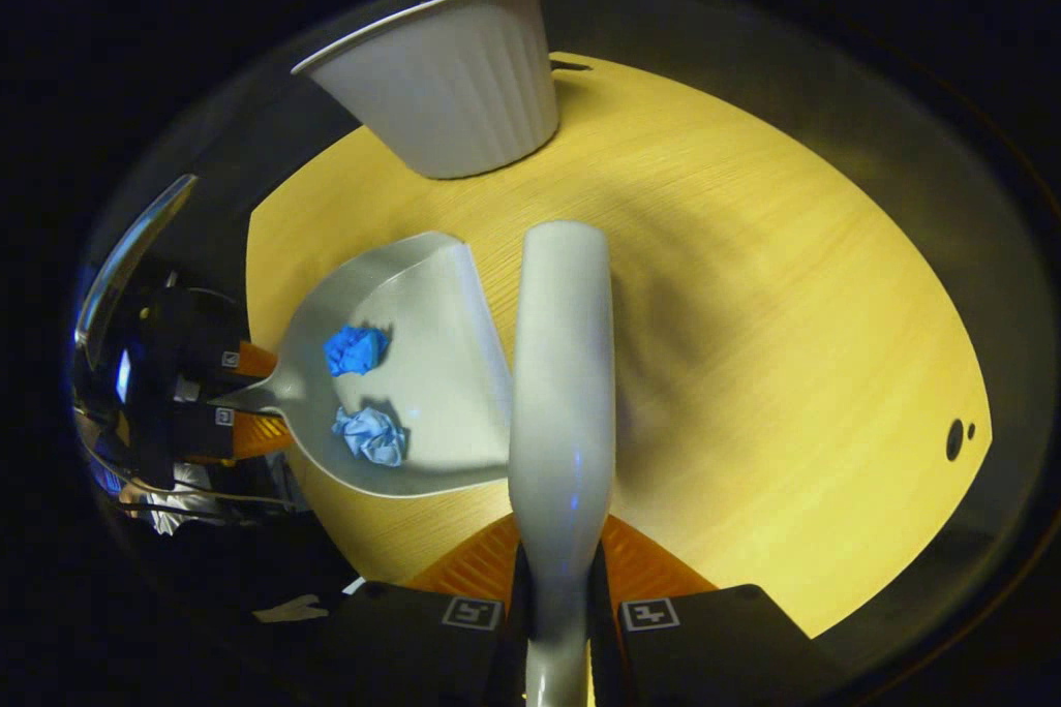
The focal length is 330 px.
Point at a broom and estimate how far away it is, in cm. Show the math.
Pixel: (563, 390)
Edge pixels: (508, 479), (612, 482)
Apparent size = sqrt((612 - 508)^2 + (482 - 479)^2) = 104 px
Actual size: about 3.0 cm
Depth = focal length * actual size / apparent size = 330 * 3.0 / 104 = 9.5 cm
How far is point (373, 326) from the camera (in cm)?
21.3
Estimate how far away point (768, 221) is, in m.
0.168
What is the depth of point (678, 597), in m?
0.063
